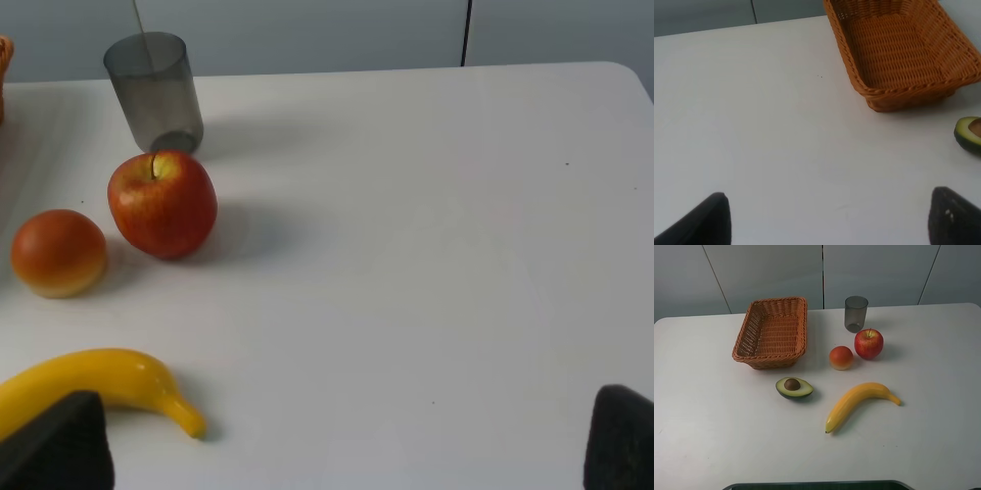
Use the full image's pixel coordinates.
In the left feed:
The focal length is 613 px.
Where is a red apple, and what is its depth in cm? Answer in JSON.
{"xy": [162, 202], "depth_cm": 43.9}
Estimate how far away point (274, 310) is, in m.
0.449
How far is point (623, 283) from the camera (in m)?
0.449
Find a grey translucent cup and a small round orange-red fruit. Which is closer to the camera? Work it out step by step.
Grey translucent cup: pixel (156, 91), depth ≈ 52.1 cm
Small round orange-red fruit: pixel (57, 252), depth ≈ 43.1 cm
Comparison: 43.1 < 52.1
Answer: small round orange-red fruit
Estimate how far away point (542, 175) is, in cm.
52.9
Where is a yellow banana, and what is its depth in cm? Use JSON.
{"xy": [97, 383], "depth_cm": 37.6}
